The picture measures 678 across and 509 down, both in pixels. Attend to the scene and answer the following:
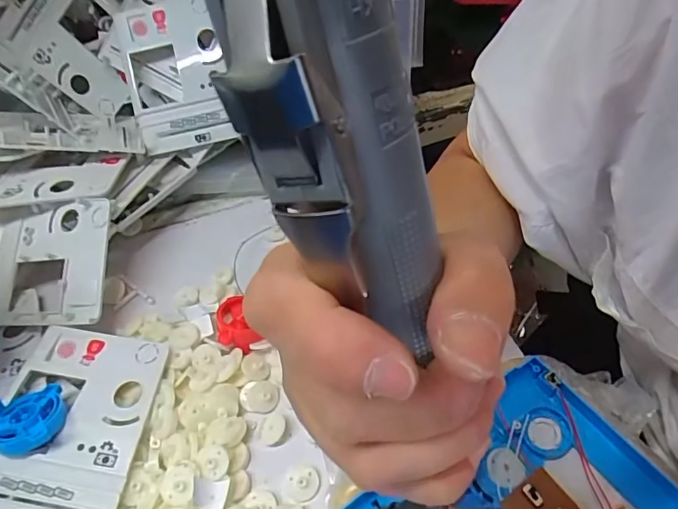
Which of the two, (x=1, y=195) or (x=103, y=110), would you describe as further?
(x=103, y=110)

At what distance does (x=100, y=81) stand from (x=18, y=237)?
20.3 centimetres

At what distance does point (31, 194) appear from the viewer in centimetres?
45.7

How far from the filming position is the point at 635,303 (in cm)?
31.2

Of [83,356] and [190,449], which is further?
[83,356]

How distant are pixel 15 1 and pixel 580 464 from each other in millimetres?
680

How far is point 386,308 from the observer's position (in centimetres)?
12.3

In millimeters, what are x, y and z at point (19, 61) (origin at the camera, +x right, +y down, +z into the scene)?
(-348, -210, 545)

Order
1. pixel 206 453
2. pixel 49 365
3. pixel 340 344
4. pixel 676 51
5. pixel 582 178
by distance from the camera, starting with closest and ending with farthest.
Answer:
pixel 340 344
pixel 676 51
pixel 582 178
pixel 206 453
pixel 49 365

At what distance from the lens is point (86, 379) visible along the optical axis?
385 millimetres

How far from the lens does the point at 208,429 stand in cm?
35.8

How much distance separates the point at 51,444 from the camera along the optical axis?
352mm

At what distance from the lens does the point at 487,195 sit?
0.322 meters

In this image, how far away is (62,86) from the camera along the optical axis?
0.565 metres

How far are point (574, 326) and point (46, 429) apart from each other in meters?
0.473

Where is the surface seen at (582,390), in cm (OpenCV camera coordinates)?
(16.3, 9.1, 32.3)

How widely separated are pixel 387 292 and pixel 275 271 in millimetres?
28

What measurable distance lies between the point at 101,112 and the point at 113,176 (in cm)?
13.9

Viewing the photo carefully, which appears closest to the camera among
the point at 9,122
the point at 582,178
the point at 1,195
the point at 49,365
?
the point at 582,178

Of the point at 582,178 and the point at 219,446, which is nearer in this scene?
the point at 582,178

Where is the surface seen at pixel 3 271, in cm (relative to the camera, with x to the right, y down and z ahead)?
(-30.4, 1.5, 45.4)

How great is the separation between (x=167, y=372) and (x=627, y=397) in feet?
1.112

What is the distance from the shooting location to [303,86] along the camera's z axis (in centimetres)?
8.5
